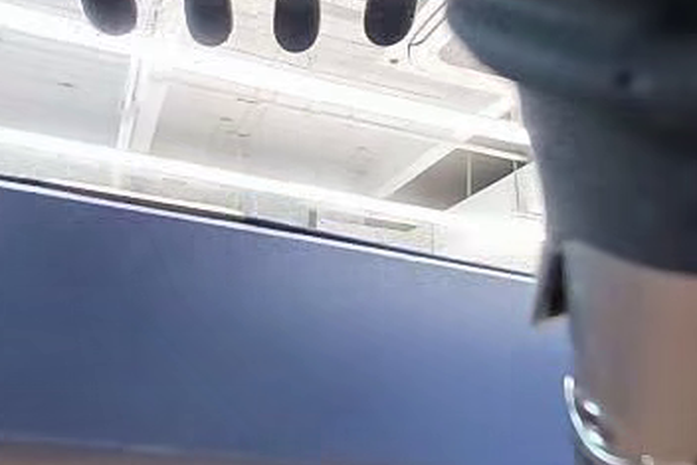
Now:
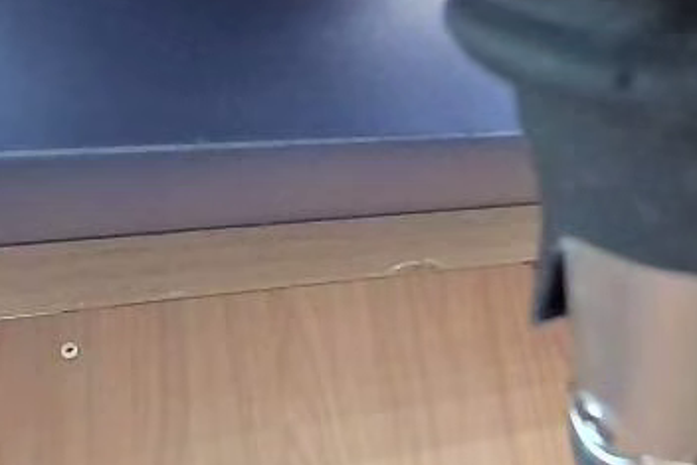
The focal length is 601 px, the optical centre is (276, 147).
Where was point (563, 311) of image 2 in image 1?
on the gripper
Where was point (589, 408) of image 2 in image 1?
on the gripper
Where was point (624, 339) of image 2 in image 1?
on the gripper
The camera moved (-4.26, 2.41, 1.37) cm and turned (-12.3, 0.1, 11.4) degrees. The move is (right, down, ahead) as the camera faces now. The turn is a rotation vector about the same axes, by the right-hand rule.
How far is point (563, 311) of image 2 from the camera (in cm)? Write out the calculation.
Same point in image 1: it moves with the camera, so can't triangulate
Estimated depth ≈ 7.0 cm
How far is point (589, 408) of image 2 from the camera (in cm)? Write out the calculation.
Same point in image 1: it moves with the camera, so can't triangulate
Estimated depth ≈ 6.9 cm
